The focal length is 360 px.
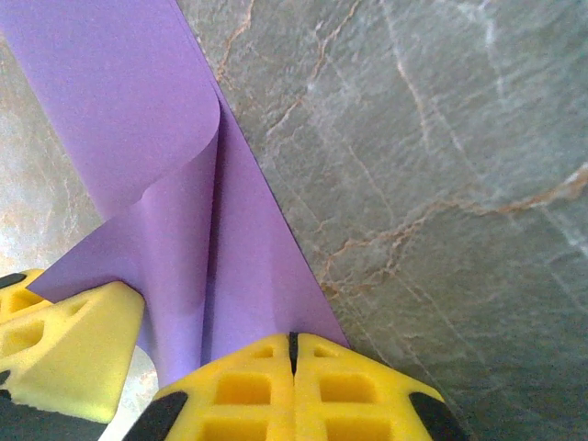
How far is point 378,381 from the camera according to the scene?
6.8 cm

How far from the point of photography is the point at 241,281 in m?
0.10

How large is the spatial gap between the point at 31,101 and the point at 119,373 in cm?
13.3

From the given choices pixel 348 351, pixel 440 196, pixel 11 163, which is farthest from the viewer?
pixel 11 163

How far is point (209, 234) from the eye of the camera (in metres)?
0.10

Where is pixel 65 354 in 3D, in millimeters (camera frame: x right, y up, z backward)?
(-64, -38, -98)

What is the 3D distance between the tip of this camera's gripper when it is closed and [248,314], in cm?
1.9

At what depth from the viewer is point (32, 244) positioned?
25.3 centimetres

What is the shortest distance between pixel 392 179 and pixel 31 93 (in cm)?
17.5

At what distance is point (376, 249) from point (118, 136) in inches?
3.85

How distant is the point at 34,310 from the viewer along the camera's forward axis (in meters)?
0.11

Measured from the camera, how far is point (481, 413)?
0.07 meters

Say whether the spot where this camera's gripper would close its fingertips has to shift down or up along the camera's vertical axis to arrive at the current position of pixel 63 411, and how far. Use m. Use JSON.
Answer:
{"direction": "down", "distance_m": 0.018}

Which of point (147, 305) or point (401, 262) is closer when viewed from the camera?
point (401, 262)

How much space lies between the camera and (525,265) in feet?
0.17

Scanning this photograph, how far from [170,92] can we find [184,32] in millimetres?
16

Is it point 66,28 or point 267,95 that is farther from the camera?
point 66,28

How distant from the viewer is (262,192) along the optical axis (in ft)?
0.27

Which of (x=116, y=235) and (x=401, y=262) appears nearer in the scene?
(x=401, y=262)

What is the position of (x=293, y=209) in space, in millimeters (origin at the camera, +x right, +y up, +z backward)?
(-1, 2, -80)

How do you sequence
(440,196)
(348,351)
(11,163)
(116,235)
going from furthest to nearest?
(11,163) → (116,235) → (348,351) → (440,196)

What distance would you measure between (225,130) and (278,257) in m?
0.03

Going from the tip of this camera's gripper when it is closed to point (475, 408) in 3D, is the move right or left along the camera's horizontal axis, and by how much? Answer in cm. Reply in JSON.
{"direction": "right", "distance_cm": 3.3}

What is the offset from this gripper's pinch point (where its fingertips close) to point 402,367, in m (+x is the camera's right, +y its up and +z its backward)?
(0.022, 0.004, 0.019)

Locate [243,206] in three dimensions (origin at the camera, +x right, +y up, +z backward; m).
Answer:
(-0.014, 0.003, -0.089)

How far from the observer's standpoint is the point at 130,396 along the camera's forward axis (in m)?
0.21
